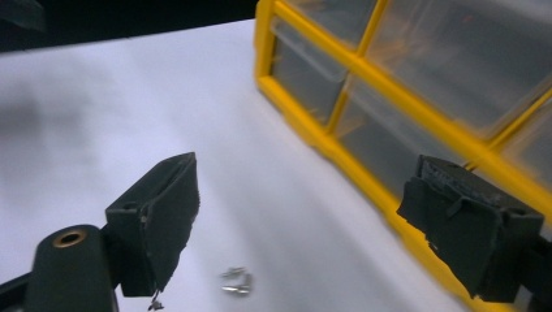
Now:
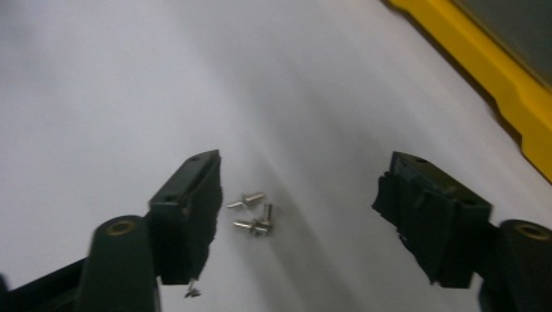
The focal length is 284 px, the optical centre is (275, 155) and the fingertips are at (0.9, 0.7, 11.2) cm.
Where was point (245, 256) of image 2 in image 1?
out of view
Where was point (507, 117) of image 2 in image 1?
[389, 223]
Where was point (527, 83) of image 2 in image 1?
[394, 204]
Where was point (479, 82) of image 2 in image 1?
[374, 201]
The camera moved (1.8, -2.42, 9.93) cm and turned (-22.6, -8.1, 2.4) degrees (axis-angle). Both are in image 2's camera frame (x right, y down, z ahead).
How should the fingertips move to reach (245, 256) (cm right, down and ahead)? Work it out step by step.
In image 1: out of view, so can't triangulate
Estimated depth ~ 14.3 cm
Right of the camera = (x - centre x) * depth / focal length = (245 - 275) * 14.3 / 284 = -1.5 cm
Down from the camera = (y - centre y) * depth / focal length = (256 - 155) * 14.3 / 284 = 5.1 cm
Offset = (right, down, depth) - fingertips = (-1.5, 5.1, 14.3) - (0.9, 0.7, 11.2) = (-2.4, 4.4, 3.1) cm
Between the fingers? no
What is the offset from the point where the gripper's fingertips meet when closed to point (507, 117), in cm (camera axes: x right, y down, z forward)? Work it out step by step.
In image 1: (389, 223)
Lens distortion: small
Without the rotation = (389, 223) rotated by (22.6, 8.1, -2.4) degrees = (438, 104)
Disparity in x = 438 - 507 = -69 px
Pixels from centre = 438 - 275 = 163 px
Depth = (focal length * move right - pixels from centre * move ahead) / disparity = (284 * 1.8 - 163 * 9.93) / (-69) = (511.2 - 1618.59) / (-69) = -1107.39 / (-69) = 16.0 cm
Right of the camera ~ 13.2 cm
Down from the camera ~ -2.2 cm
Offset = (right, down, depth) - fingertips = (13.2, -2.2, 16.0) - (0.9, 0.7, 11.2) = (12.3, -2.9, 4.8) cm
Between the fingers? no
